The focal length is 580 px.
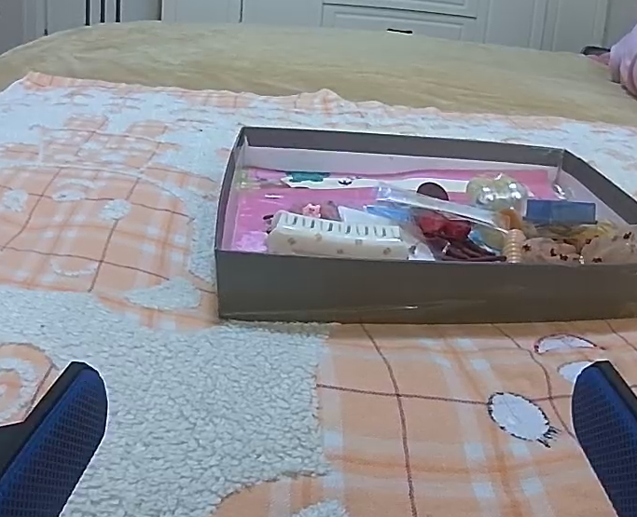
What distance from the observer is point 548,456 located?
0.211 metres

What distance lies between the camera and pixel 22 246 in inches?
13.06

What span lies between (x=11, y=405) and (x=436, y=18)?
286.0cm

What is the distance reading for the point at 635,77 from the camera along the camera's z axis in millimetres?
1095

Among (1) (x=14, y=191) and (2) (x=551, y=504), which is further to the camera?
(1) (x=14, y=191)

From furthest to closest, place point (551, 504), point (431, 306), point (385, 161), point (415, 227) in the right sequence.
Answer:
point (385, 161)
point (415, 227)
point (431, 306)
point (551, 504)

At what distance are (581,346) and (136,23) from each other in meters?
1.632

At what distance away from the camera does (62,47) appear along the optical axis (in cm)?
110.5

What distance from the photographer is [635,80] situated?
1.096 m

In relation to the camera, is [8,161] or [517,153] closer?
[8,161]

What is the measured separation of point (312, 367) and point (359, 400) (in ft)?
0.092

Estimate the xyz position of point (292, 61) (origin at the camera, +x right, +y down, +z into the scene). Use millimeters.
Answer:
(-52, -382, 1069)

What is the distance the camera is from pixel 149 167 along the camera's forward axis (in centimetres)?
46.9

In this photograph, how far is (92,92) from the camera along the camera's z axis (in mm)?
700

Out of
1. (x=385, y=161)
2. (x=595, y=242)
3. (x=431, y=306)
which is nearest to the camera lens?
(x=431, y=306)

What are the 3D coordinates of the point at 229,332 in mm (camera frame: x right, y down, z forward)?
(-43, 36, 279)

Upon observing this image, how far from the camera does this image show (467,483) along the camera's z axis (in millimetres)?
201

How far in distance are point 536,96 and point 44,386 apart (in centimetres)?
98.9

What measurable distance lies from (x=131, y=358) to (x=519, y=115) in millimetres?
700

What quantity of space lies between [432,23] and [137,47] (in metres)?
1.961

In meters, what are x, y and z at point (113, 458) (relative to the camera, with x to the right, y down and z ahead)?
(-0.076, 0.075, 0.195)

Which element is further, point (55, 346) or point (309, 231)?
point (309, 231)

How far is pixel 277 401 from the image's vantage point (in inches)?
9.21
